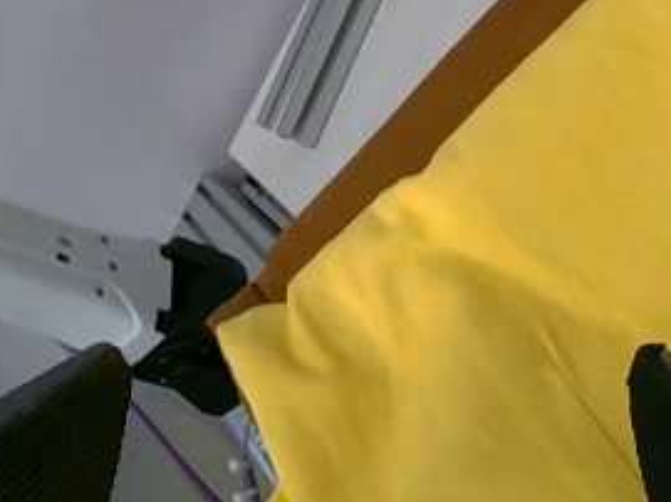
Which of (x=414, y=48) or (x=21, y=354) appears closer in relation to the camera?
(x=414, y=48)

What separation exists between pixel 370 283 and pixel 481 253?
4.7 centimetres

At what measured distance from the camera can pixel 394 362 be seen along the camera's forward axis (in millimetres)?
344

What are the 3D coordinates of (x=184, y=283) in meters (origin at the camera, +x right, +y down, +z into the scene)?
(-0.087, 0.019, 0.569)

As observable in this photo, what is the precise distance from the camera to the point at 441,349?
1.071 feet

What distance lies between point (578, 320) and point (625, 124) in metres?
0.065

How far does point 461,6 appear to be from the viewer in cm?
67.9

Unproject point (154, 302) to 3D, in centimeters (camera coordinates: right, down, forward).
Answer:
(-10.0, 2.9, 54.6)

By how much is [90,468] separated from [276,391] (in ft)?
0.719

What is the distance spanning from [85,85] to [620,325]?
2.066ft

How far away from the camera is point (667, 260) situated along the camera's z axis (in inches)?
11.17

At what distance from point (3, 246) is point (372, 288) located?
0.765 feet

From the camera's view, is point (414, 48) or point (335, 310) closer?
point (335, 310)

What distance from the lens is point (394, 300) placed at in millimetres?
353

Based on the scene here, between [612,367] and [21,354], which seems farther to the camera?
[21,354]

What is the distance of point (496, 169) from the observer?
0.335 metres

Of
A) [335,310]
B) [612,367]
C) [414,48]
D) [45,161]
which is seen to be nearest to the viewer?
[612,367]

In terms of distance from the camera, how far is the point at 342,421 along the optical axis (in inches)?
13.14

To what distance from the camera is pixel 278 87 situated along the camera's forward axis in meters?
0.792

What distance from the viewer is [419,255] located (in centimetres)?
35.2

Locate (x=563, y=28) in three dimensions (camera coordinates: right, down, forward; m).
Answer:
(0.081, -0.079, 0.340)

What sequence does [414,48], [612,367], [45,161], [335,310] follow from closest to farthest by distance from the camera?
[612,367]
[335,310]
[414,48]
[45,161]

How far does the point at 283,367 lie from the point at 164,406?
0.507 meters
